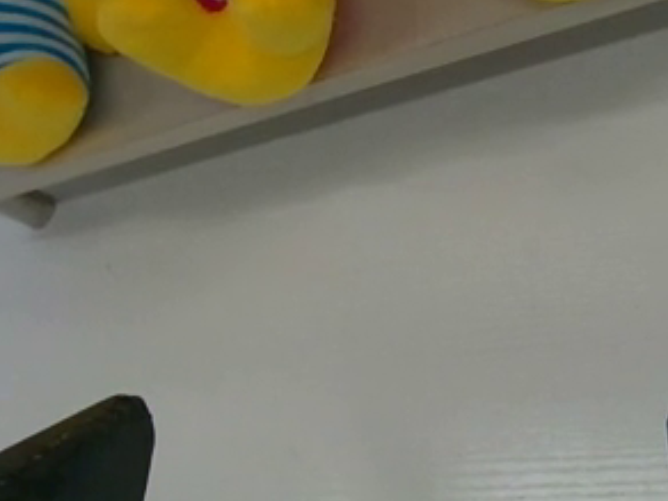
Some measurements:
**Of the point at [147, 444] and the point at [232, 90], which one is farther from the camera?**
the point at [232, 90]

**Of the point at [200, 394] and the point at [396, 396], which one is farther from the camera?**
the point at [200, 394]

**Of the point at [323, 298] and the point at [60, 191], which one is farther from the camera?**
the point at [60, 191]

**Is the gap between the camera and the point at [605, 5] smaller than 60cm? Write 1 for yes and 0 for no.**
1

